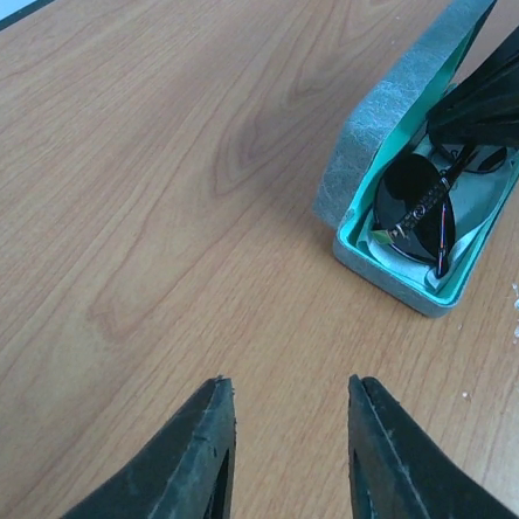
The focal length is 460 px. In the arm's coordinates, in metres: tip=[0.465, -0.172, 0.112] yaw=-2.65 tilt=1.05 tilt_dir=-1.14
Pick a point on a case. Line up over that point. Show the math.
Case: at (386, 120)
Spot straight below the gripper: (265, 476)
Offset right in the picture: about 0.038 m
Offset up in the picture: about 0.109 m
Picture right, in the arm's axes = (cos(yaw), sin(yaw)) = (cos(-2.65), sin(-2.65)) = (-0.882, -0.472)
Picture up, in the arm's axes = (-sin(yaw), cos(yaw)) = (0.472, -0.882)
Move = offset right * picture right + offset up * picture up = 0.038 * (-0.882, -0.472) + 0.109 * (0.472, -0.882) = (0.018, -0.114) m
New position = tip + move = (0.465, -0.172) + (0.018, -0.114) = (0.483, -0.286) m
Distance to move = sqrt(0.018^2 + (-0.114)^2) = 0.115 m
Lined up before the move (within 0.02 m)? 0.115 >= 0.02, so no
